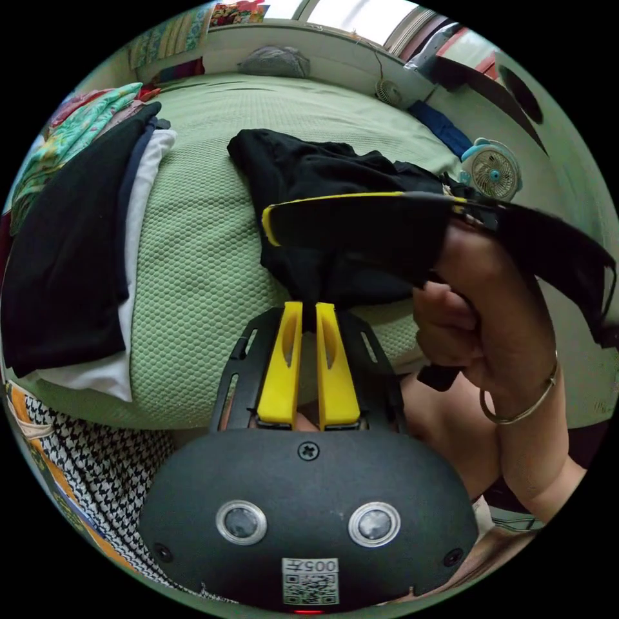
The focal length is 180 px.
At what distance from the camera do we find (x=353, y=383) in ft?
0.24

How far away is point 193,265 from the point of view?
164mm

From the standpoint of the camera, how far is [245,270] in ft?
0.60

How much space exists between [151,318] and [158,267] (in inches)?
2.20

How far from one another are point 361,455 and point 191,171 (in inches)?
12.89

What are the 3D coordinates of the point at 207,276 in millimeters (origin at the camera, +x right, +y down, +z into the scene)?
(-108, -39, 169)

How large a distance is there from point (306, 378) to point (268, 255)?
0.14m

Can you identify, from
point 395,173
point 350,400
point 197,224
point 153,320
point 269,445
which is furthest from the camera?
point 395,173

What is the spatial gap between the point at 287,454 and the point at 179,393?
0.566ft

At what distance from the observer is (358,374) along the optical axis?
78mm

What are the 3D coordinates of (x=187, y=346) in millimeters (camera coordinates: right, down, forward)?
(-124, 32, 155)

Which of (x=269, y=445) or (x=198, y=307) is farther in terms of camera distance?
(x=198, y=307)

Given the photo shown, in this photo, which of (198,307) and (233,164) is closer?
(198,307)

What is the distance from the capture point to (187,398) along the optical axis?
0.15 meters

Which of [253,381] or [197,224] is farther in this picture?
[197,224]

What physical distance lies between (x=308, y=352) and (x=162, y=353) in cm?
15.5

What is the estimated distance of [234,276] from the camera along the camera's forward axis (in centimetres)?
17.9

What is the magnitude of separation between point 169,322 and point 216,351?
0.06m

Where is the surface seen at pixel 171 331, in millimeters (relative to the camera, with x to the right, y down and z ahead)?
(-142, 17, 151)

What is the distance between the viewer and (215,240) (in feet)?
0.57

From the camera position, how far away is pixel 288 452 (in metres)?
0.05

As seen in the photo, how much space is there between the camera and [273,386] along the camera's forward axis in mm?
72

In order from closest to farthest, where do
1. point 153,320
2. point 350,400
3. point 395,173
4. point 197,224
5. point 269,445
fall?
1. point 269,445
2. point 350,400
3. point 153,320
4. point 197,224
5. point 395,173
